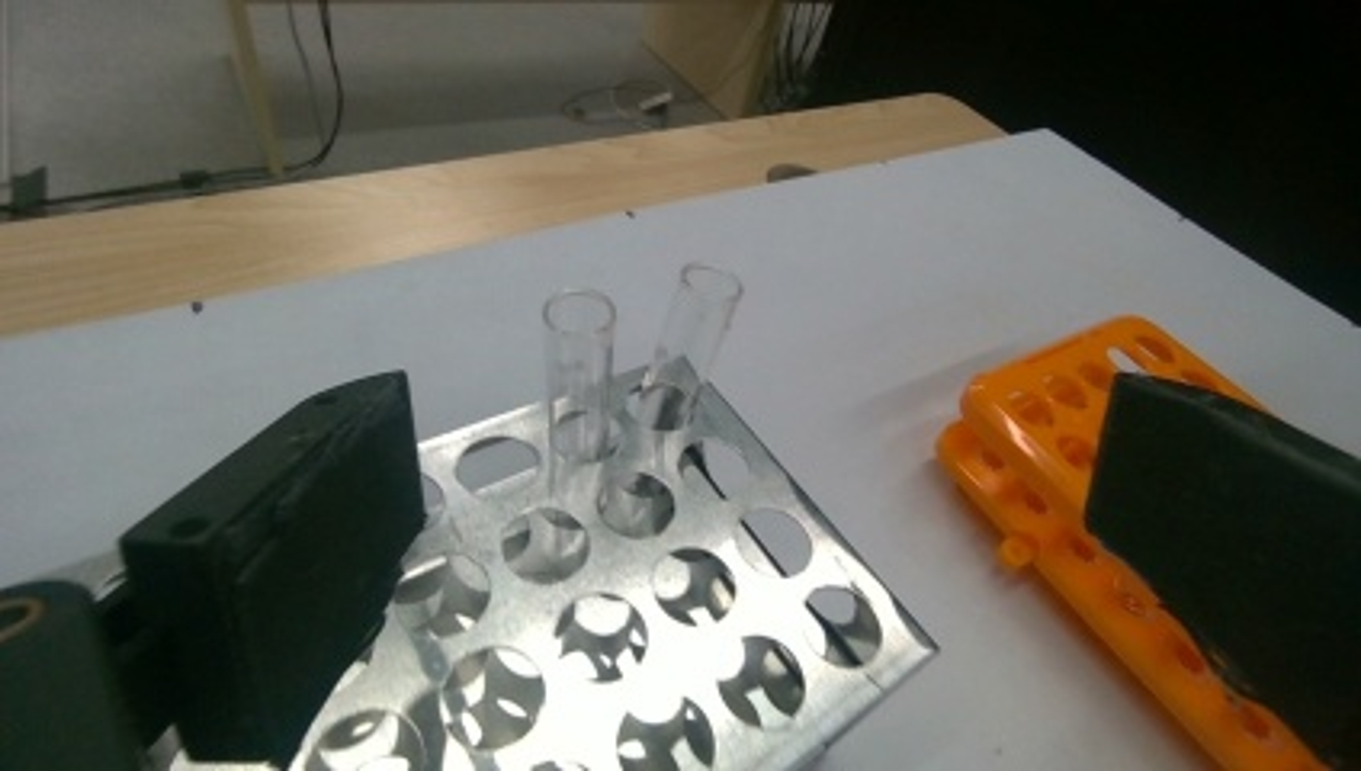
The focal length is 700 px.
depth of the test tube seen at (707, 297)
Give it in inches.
6.3 in.
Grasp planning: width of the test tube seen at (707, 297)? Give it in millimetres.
Around 14 mm, I'd say.
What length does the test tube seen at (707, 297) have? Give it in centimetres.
Approximately 4.4 cm.
